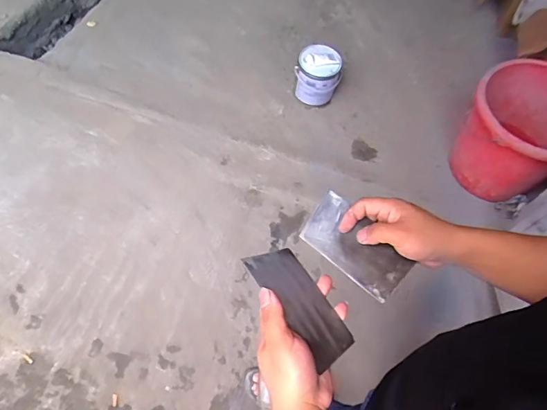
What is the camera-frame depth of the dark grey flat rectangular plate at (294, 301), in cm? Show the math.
Edge pixels: (265, 253), (336, 359)
Actual size across the view ≈ 13.7 cm
Size in the image = √((336 - 265)² + (359 - 253)²) = 128 px
Focal length ≈ 410 px
Depth = focal length × actual size / size in the image = 410 × 13.7 / 128 = 43.9 cm
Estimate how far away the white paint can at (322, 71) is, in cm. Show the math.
Edge pixels: (318, 43), (318, 106)
Actual size across the view ≈ 22.6 cm
Size in the image = 106 - 43 = 63 px
Depth = focal length × actual size / size in the image = 410 × 22.6 / 63 = 147.1 cm
